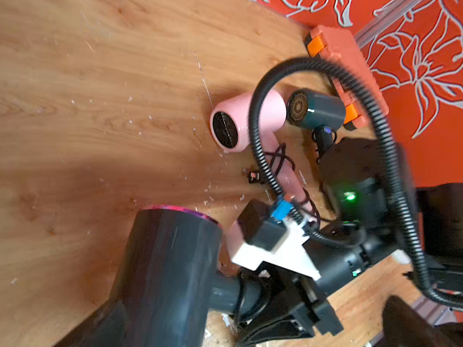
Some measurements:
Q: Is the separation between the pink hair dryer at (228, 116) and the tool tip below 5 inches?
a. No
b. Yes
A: a.
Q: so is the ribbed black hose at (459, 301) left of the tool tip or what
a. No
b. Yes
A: a.
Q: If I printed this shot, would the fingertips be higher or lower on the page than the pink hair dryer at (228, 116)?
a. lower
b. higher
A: a.
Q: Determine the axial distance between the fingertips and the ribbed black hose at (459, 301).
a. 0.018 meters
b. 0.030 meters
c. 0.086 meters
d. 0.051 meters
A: c.
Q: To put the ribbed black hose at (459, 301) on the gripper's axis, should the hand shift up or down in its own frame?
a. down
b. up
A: a.
